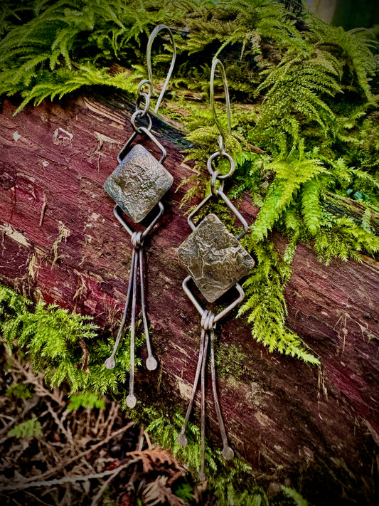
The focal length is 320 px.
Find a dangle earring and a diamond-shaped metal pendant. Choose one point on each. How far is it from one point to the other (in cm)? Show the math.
Dangle earring: pixel (214, 270), depth ≈ 7.3 cm
Diamond-shaped metal pendant: pixel (214, 257), depth ≈ 7.3 cm
Difference across the image ≈ 0.3 cm
Depth difference = 7.3 - 7.3 = 0.0 cm
Total distance = √(difference across the image² + depth difference²) = √(0.3² + 0.0²) = 0.3 cm
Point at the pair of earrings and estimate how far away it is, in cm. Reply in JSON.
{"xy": [200, 245], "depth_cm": 7.4}
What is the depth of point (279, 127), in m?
0.083
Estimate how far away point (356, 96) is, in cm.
8.5
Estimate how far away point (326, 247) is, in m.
0.072
